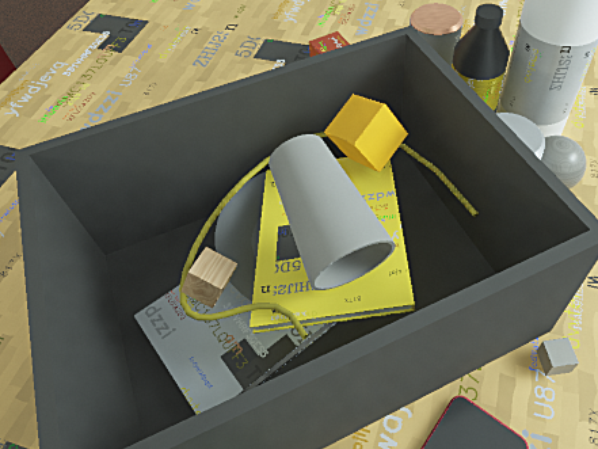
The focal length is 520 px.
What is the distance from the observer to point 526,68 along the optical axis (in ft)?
1.823

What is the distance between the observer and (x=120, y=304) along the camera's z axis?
571mm

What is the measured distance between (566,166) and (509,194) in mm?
141

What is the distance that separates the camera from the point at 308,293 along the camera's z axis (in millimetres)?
436

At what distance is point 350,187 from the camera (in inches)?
15.89

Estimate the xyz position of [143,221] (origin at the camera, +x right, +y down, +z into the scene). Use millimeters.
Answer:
(-171, -4, 591)

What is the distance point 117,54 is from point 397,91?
1.599 ft

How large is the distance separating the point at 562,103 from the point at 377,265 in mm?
335

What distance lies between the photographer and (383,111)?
0.478 m

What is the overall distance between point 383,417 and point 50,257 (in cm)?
31.1

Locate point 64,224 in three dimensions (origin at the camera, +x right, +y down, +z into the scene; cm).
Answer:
(-21.5, -0.1, 50.0)

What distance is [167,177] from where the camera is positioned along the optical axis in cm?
55.4

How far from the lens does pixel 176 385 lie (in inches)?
20.21

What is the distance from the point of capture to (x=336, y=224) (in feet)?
1.243

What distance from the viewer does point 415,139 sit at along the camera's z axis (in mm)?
604

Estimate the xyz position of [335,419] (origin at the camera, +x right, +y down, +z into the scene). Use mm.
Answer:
(30, 153, 417)
